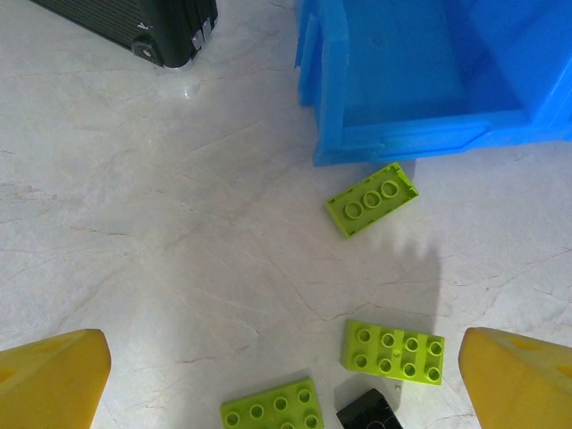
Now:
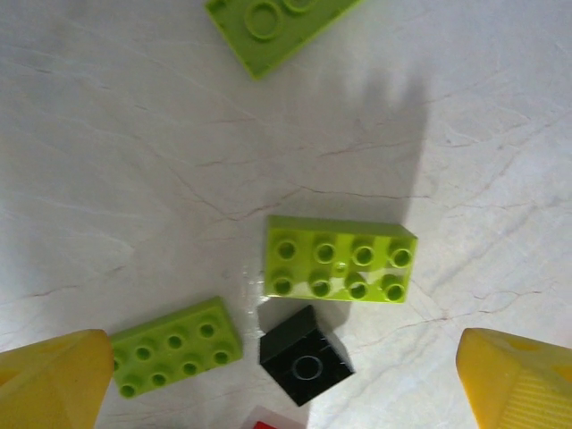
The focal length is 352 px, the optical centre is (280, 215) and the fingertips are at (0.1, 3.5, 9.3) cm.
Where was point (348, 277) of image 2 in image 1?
[402, 360]
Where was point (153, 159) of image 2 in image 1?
[281, 277]
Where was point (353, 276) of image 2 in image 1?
[405, 360]
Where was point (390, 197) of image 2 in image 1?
[422, 314]
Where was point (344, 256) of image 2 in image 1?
[399, 344]
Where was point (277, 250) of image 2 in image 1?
[359, 335]
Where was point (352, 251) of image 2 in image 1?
[404, 341]
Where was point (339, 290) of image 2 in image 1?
[397, 368]
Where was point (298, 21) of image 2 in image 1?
[371, 211]
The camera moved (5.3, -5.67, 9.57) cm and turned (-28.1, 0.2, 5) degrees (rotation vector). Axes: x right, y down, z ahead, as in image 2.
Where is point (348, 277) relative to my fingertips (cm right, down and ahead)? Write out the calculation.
In image 1: (402, 360)
Lens distortion: small
Without the rotation = (402, 360) rotated by (28.1, -0.2, -5) degrees = (397, 170)
Disparity in y = 170 - 277 = -107 px
Pixels from centre = 170 - 215 = -45 px
Depth = (focal length * move down - pixels from centre * move ahead) / disparity = (352 * (-5.67) - (-45) * 9.57) / (-107) = (-1995.84 - (-430.65)) / (-107) = -1565.19 / (-107) = 14.6 cm
Right of the camera = (x - centre x) * depth / focal length = (348 - 280) * 14.6 / 352 = 2.8 cm
Down from the camera = (y - centre y) * depth / focal length = (277 - 215) * 14.6 / 352 = 2.6 cm
Offset = (right, down, depth) - fingertips = (2.8, 2.6, 14.6) - (0.1, 3.5, 9.3) = (2.7, -0.9, 5.3) cm
Between the fingers? no
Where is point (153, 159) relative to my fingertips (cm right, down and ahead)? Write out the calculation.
In image 1: (281, 277)
Lens distortion: small
Without the rotation = (281, 277) rotated by (28.1, -0.2, -5) degrees = (277, 100)
Disparity in x = 277 - 153 = 124 px
Pixels from centre = 277 - 280 = -3 px
Depth = (focal length * move right - pixels from centre * move ahead) / disparity = (352 * 5.3 - (-3) * 9.57) / 124 = (1865.6 - (-28.71)) / 124 = 1894.31 / 124 = 15.3 cm
Right of the camera = (x - centre x) * depth / focal length = (153 - 280) * 15.3 / 352 = -5.5 cm
Down from the camera = (y - centre y) * depth / focal length = (159 - 215) * 15.3 / 352 = -2.4 cm
Offset = (right, down, depth) - fingertips = (-5.5, -2.4, 15.3) - (0.1, 3.5, 9.3) = (-5.6, -5.9, 6.0) cm
Between the fingers? no
